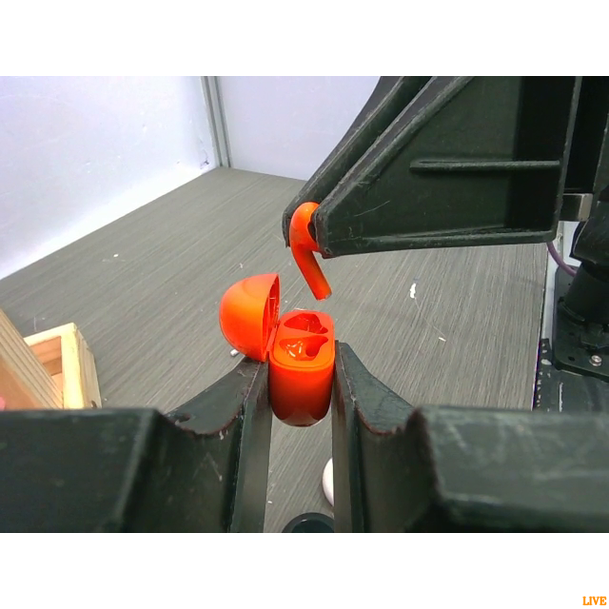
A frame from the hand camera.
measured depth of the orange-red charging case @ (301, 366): 11 cm.
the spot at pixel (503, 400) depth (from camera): 35 cm.
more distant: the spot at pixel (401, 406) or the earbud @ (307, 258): The earbud @ (307, 258).
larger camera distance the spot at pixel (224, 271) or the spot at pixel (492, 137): The spot at pixel (224, 271).
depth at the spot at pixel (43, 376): 29 cm.
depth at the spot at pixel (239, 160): 91 cm.
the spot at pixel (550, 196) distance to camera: 12 cm.
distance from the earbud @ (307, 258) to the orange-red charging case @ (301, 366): 3 cm.
